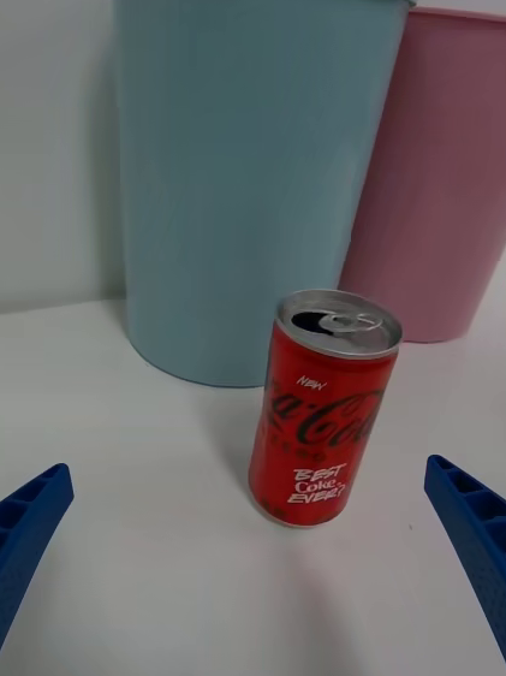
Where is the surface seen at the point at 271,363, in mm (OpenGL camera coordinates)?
(8, -11, -197)

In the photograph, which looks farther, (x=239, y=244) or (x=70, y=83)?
(x=70, y=83)

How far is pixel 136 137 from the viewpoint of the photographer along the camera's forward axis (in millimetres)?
252

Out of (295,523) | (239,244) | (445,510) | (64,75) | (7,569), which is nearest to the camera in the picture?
(7,569)

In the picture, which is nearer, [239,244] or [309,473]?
[309,473]

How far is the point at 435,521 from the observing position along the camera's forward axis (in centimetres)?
23.4

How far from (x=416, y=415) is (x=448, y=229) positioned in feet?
0.446

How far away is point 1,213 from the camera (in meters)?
0.329

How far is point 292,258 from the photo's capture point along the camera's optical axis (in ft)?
0.894

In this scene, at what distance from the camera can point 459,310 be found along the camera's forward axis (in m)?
0.385

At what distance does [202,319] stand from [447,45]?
220 millimetres

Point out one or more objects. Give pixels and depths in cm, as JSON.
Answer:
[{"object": "pink bin", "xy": [464, 170], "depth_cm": 31.5}, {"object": "small red aluminum can", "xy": [323, 411], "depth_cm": 18.5}, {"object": "light blue bin", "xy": [248, 158], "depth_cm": 23.6}]

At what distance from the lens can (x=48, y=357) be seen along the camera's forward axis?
321 millimetres

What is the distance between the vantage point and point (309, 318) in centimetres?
19.2

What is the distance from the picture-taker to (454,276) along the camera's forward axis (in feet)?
1.182

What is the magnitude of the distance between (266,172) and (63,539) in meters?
0.198

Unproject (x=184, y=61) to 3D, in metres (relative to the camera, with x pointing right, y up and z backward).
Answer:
(-0.032, 0.127, -0.217)

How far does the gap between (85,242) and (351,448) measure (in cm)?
26.7
